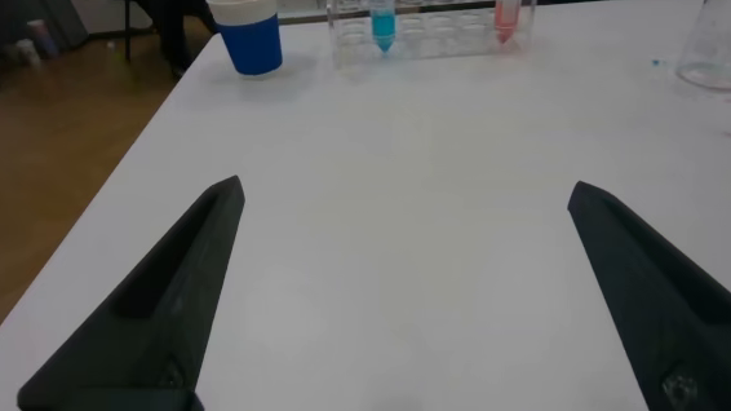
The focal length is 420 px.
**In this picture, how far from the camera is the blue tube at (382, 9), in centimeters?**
47.8

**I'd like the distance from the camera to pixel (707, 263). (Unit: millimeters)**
263

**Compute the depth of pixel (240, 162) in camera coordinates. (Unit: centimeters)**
38.2

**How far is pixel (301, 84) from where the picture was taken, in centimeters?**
48.8

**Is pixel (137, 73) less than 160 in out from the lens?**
Yes.

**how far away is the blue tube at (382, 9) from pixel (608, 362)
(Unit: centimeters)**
41.7

